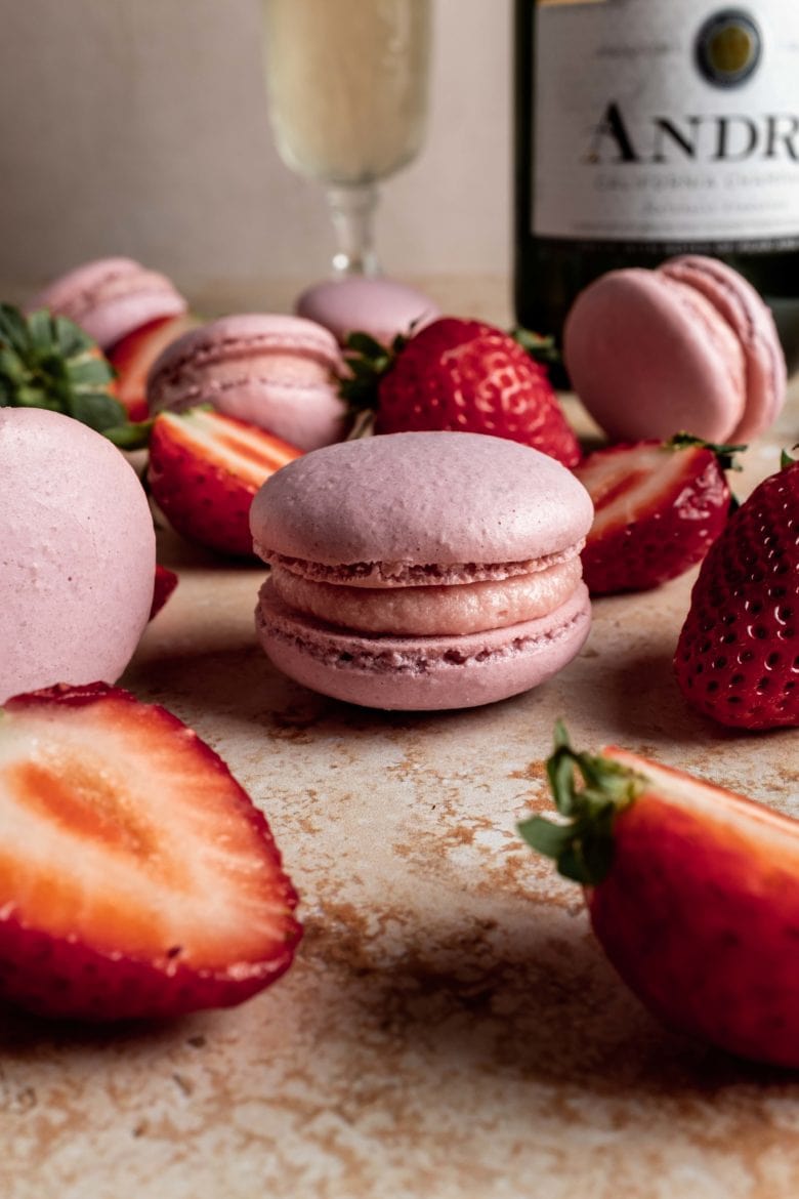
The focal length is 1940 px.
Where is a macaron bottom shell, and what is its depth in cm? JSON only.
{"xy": [421, 658], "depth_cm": 25.2}
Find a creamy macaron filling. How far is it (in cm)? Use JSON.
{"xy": [432, 602], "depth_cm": 25.0}
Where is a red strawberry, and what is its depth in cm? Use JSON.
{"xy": [460, 386], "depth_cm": 32.1}
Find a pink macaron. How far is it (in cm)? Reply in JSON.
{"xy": [423, 569], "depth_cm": 24.8}
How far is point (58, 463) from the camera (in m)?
0.25
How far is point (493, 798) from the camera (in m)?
0.24
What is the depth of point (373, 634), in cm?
25.3
